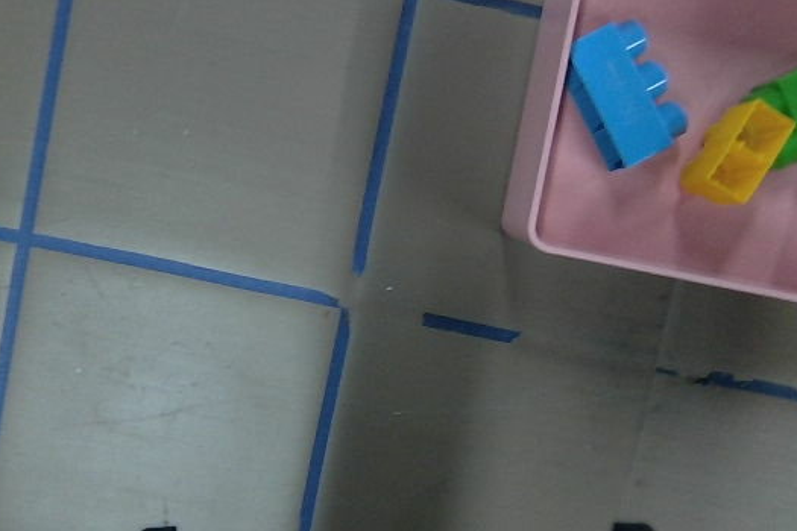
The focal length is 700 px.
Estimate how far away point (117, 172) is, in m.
0.509
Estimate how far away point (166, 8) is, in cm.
50.1
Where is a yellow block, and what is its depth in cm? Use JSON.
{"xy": [729, 167], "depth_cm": 48.2}
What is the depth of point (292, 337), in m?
0.522
